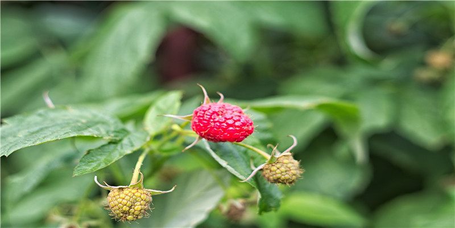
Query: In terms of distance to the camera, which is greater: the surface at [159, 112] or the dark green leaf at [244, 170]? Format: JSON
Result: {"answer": "surface at [159, 112]"}
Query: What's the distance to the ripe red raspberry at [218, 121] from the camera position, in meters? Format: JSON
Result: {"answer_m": 0.178}
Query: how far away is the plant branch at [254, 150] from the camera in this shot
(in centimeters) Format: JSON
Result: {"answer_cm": 18.6}
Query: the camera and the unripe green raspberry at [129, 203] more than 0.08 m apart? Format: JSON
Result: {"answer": true}
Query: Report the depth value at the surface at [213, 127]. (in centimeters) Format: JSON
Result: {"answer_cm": 17.8}
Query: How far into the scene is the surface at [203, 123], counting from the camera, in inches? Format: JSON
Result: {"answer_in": 7.0}
